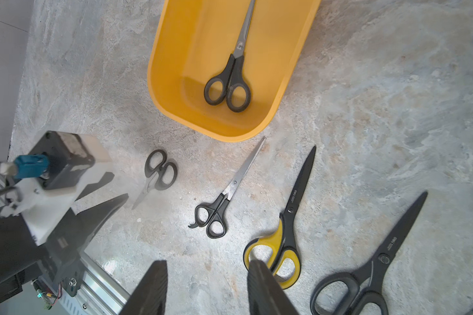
Q1. How far off is the storage box at (276, 23) from the hand's fingertips?
A1. 275 millimeters

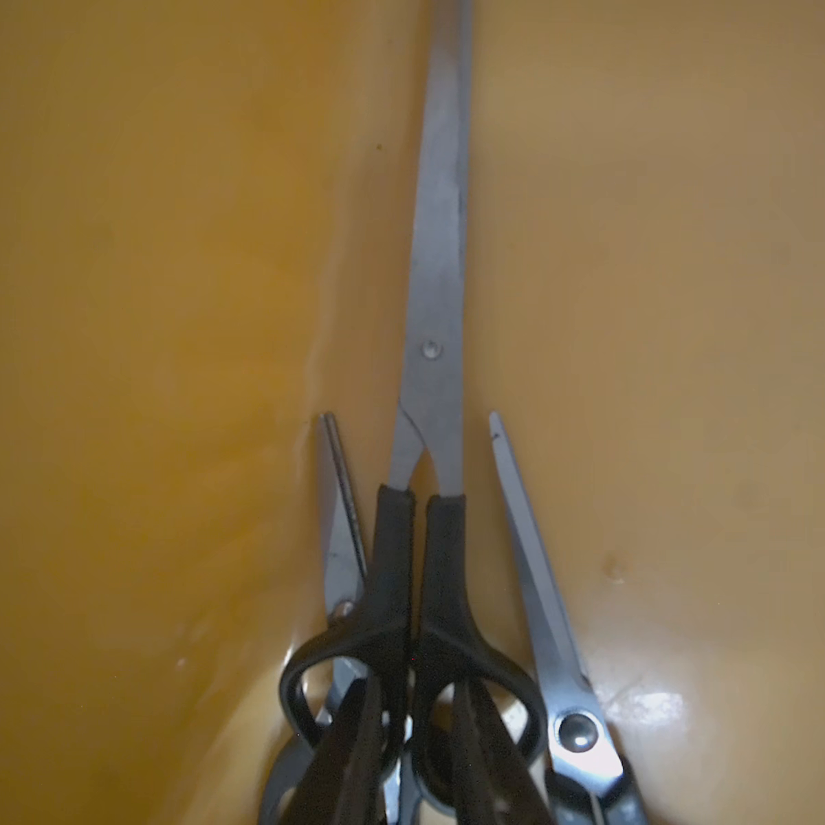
Q2. How far off is the long scissors at (433, 343) from the hand's fingertips?
A2. 66 millimeters

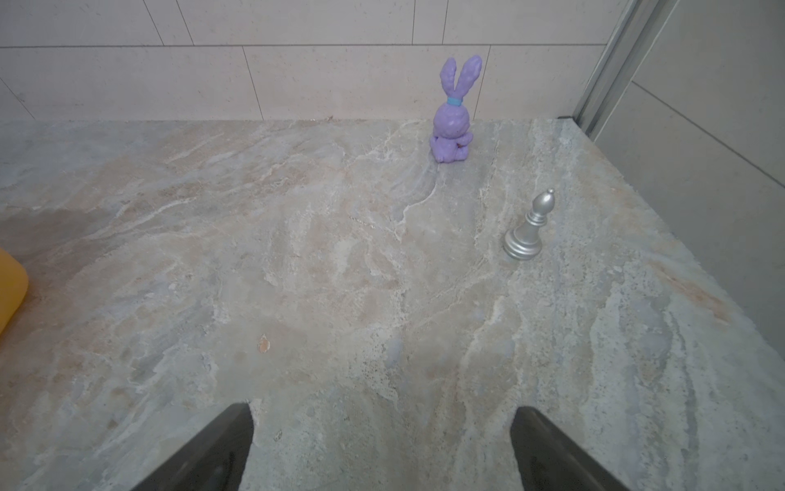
Q3. How far off is the silver chess bishop at (525, 231) from the hand's fingertips?
A3. 177 millimeters

